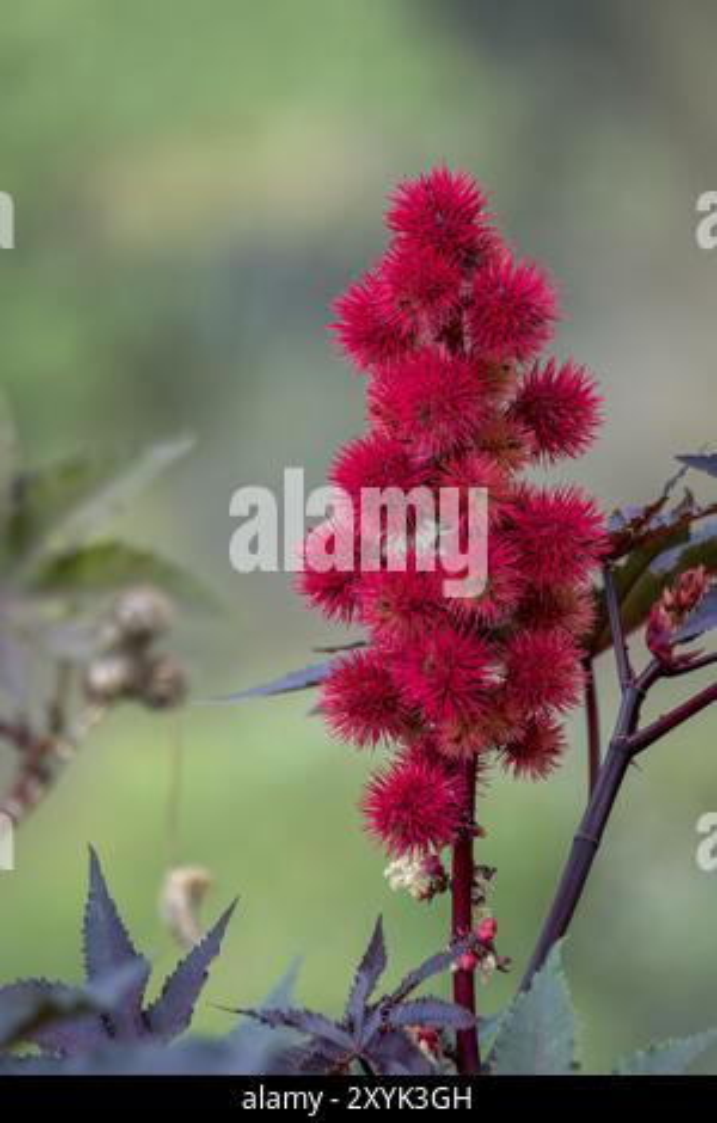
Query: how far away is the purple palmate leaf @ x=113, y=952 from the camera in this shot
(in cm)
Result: 73.9
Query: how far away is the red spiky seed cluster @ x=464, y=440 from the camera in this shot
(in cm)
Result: 73.8
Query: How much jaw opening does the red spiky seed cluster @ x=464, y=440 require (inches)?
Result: 3.0
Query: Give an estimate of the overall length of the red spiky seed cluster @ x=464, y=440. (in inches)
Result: 7.3
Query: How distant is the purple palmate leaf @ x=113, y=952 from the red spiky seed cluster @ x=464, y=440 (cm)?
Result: 17.0
